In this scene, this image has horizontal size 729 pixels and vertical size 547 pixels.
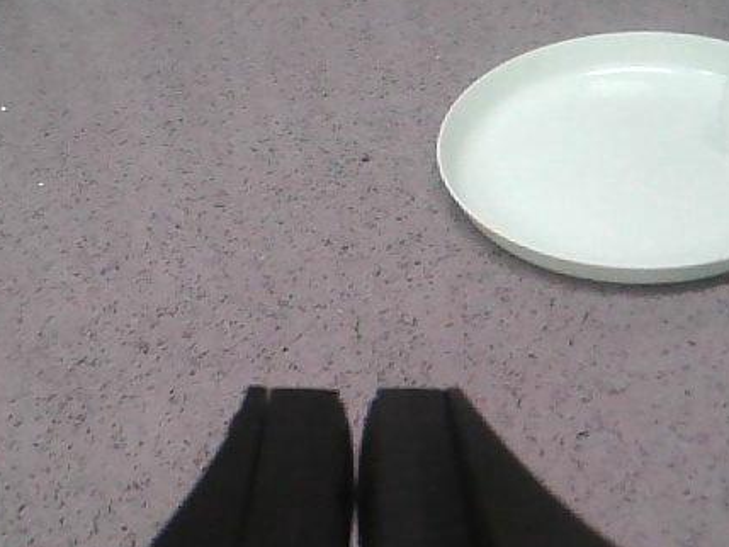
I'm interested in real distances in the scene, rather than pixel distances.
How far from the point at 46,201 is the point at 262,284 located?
0.162 meters

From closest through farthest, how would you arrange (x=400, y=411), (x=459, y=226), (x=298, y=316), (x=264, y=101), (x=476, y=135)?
1. (x=400, y=411)
2. (x=298, y=316)
3. (x=459, y=226)
4. (x=476, y=135)
5. (x=264, y=101)

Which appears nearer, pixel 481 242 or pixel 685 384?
pixel 685 384

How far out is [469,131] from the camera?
0.437 metres

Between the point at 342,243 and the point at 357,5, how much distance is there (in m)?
0.250

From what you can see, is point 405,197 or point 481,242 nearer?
point 481,242

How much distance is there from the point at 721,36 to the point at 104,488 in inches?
16.00

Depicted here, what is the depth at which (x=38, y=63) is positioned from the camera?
0.603 metres

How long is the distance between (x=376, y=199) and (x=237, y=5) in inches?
10.62

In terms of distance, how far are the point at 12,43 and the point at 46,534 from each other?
0.444 metres

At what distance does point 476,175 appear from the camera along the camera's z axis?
16.46 inches

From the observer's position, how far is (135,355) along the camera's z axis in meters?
0.376

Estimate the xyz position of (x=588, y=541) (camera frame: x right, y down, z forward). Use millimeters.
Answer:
(21, 25, 79)

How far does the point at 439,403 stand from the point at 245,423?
0.085 ft

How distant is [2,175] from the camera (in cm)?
50.3

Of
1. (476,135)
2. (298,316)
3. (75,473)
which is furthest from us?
(476,135)

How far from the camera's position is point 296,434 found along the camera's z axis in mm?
102

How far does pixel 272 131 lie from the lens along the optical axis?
0.489m

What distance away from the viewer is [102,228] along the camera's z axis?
44.9cm

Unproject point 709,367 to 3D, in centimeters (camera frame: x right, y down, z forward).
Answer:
(13.1, 3.6, 32.1)

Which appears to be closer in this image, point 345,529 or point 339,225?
point 345,529

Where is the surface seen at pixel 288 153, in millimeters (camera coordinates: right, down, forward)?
(-43, -68, 470)

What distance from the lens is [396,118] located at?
1.564 feet
